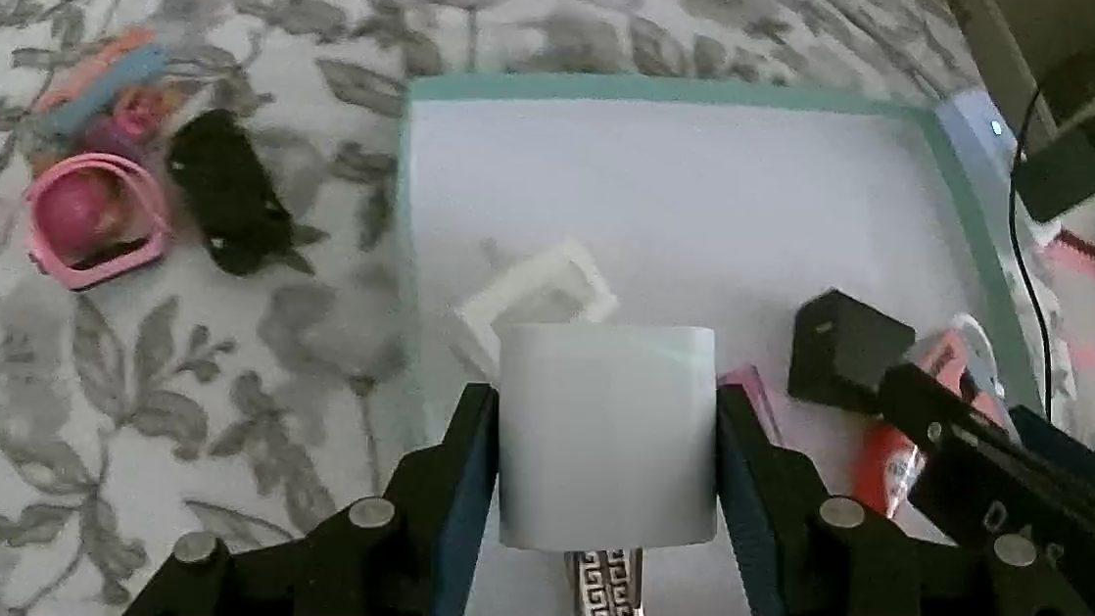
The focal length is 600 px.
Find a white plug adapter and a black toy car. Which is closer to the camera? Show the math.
White plug adapter: pixel (606, 437), depth ≈ 10.6 cm
Black toy car: pixel (229, 190), depth ≈ 19.7 cm
Compare the depths: 10.6 < 19.7
Closer to the camera: white plug adapter
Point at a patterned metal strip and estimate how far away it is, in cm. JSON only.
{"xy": [606, 593], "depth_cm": 18.1}
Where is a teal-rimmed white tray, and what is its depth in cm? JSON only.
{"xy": [959, 182], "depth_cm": 30.7}
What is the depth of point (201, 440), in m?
0.18
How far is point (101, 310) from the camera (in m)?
0.18
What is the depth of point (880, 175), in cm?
31.8
